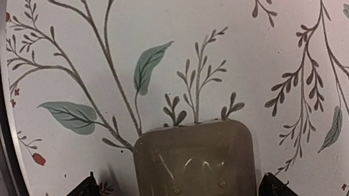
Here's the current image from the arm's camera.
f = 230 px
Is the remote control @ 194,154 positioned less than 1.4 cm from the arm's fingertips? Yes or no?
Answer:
No
